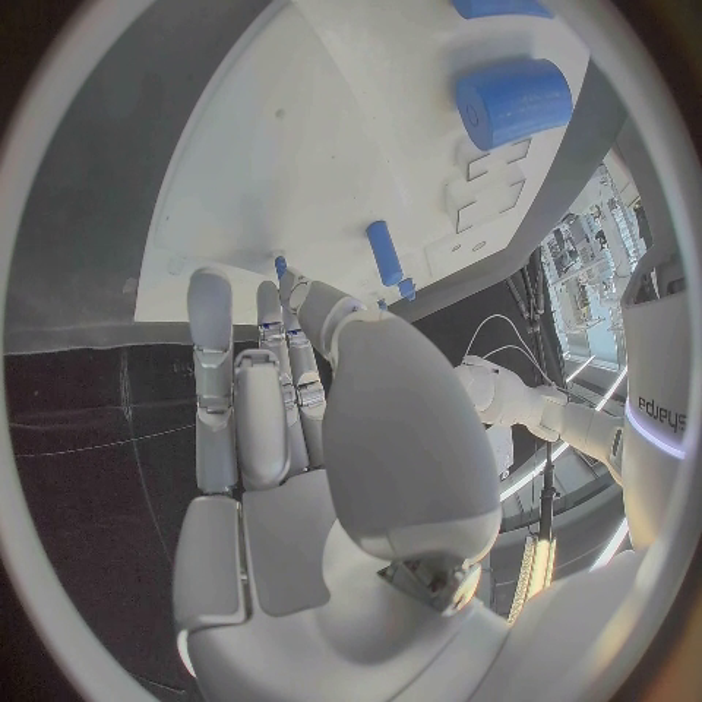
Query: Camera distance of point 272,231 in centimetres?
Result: 12.2 centimeters
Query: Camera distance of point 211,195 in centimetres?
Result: 7.8 centimeters
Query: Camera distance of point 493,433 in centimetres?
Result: 95.5 centimeters
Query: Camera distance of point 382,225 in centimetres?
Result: 13.5 centimeters
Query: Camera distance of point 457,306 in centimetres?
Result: 70.5 centimeters
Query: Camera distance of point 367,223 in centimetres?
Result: 14.7 centimeters
